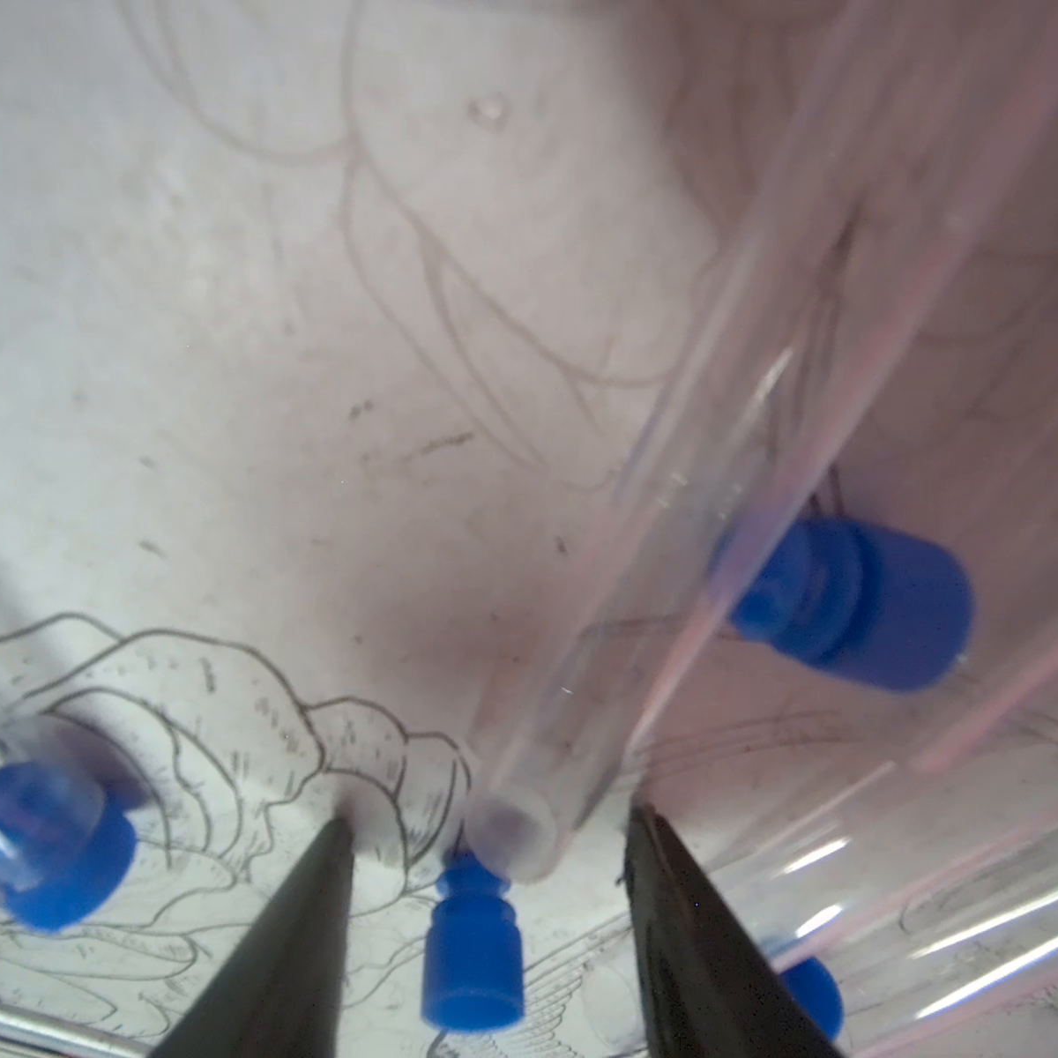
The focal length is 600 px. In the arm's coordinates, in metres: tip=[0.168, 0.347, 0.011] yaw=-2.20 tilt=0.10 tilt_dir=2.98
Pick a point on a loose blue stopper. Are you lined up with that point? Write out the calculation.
Loose blue stopper: at (469, 955)
Where the gripper would land: (499, 857)
Gap right in the picture: about -0.005 m
Gap up in the picture: about -0.004 m
Picture right, in the arm's axes = (cos(yaw), sin(yaw)) = (cos(-2.20), sin(-2.20)) = (-0.589, -0.808)
Picture up, in the arm's axes = (-sin(yaw), cos(yaw)) = (0.808, -0.589)
Move = gap right * picture right + gap up * picture up = -0.005 * (-0.589, -0.808) + (-0.004) * (0.808, -0.589) = (0.000, 0.006) m
Target = tip + move = (0.168, 0.347) + (0.000, 0.006) = (0.168, 0.353) m
Distance to move = sqrt(0.000^2 + 0.006^2) = 0.006 m
Lined up (within 0.02 m)? 0.006 < 0.02, so yes
